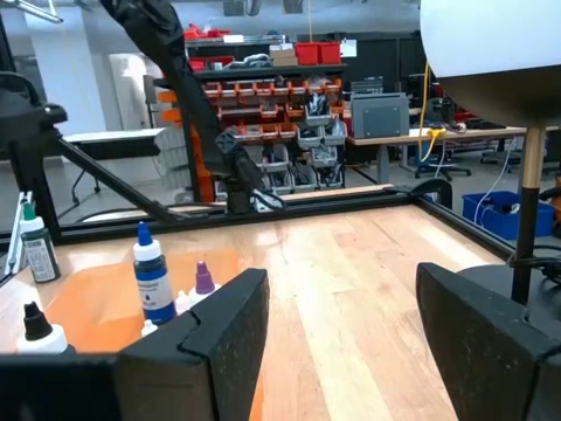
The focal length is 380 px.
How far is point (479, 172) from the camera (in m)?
3.720
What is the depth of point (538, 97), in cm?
28.2
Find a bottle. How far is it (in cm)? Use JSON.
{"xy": [34, 234], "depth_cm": 53.8}
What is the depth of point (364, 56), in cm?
394.0
